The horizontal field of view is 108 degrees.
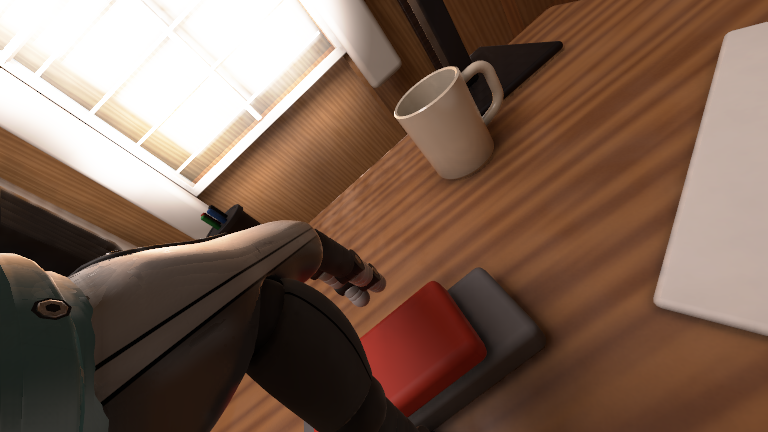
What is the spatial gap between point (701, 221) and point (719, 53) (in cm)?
16.2

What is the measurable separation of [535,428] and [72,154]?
64.71 inches

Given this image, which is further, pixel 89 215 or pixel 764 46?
pixel 89 215

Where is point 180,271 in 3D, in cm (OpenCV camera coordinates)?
(-4.4, 1.2, 6.1)

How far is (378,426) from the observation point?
0.088 meters

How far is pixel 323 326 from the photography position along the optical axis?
0.081 metres

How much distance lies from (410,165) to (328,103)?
46.60 inches

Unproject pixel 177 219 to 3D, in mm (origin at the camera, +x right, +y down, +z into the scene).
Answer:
(-975, 17, 1319)

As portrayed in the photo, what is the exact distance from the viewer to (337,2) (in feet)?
3.649

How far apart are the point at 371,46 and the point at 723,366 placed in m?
1.375

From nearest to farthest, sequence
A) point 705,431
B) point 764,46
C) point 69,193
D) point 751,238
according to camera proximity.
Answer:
point 705,431
point 751,238
point 764,46
point 69,193

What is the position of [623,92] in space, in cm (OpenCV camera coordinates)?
(21.6, -11.2, 25.2)

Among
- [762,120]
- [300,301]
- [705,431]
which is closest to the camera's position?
[300,301]

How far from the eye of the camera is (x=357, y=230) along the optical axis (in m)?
0.385

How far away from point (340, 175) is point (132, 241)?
3.733 ft

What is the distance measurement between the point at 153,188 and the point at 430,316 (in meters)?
1.496

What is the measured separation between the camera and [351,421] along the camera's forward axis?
84mm

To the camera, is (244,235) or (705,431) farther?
(705,431)

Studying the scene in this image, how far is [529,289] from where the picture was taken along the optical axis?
0.196 meters

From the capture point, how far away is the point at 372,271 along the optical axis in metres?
0.188

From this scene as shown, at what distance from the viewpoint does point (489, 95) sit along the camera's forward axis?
14.48 inches

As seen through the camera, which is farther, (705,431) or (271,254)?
(705,431)

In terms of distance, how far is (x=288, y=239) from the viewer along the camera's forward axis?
0.346 feet
